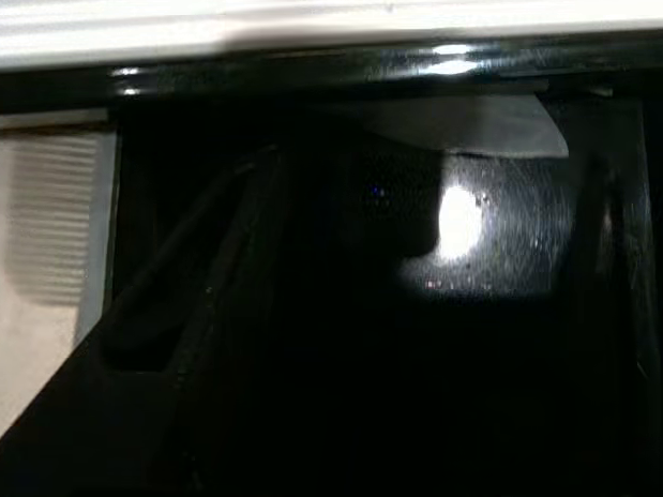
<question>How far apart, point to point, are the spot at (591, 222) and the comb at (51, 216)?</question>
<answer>roughly 12.1cm</answer>
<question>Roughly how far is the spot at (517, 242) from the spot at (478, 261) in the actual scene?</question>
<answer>That's roughly 0.7cm.</answer>
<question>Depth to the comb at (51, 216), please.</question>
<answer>It's about 17.0cm away.</answer>
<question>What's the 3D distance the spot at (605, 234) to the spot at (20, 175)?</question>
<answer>My estimate is 13.0cm.</answer>
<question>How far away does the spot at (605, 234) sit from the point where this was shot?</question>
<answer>12.8cm.</answer>
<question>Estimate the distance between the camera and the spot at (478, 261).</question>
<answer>Maybe 11.5cm.</answer>
